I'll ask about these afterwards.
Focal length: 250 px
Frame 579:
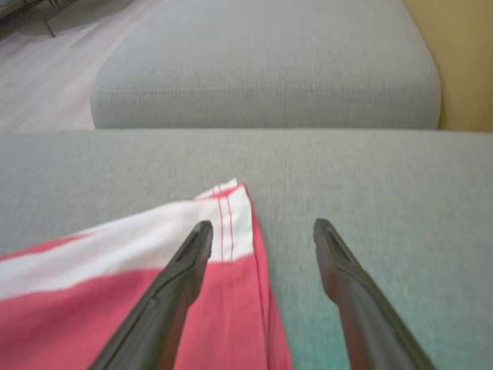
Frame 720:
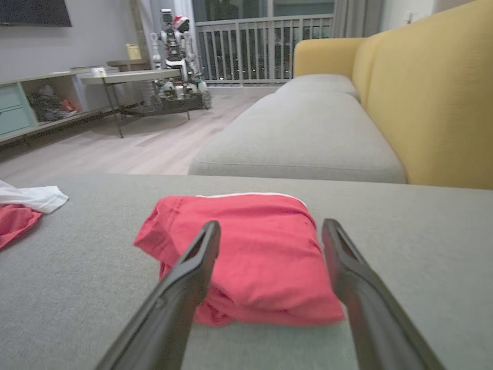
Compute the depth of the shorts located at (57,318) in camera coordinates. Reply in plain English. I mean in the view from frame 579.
0.162 m, roughly.
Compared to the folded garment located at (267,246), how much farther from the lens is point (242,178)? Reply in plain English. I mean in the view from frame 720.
Around 0.258 m, I think.
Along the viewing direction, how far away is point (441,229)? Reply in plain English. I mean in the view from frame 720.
That's 0.284 m.
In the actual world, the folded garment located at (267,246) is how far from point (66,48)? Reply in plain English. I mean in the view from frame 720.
3.156 m
